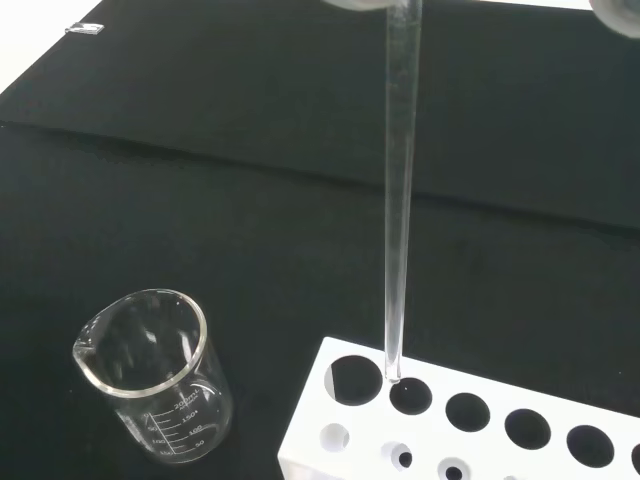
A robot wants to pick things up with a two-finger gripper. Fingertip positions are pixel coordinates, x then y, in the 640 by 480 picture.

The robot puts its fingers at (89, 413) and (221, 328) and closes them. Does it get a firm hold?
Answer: Yes

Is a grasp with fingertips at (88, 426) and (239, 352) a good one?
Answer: Yes

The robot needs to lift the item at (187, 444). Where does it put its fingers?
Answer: [[79, 408], [224, 329]]

